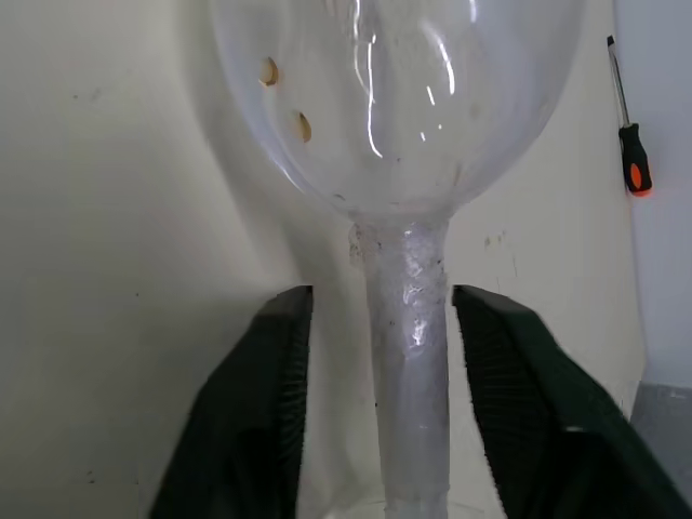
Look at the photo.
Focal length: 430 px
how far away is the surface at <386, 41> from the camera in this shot 11.6 cm.
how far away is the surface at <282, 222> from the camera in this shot 10.6 cm.
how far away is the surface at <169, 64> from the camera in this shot 8.5 cm.
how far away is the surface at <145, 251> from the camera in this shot 8.0 cm.
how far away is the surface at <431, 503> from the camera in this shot 9.7 cm.
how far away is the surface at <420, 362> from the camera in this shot 9.1 cm.
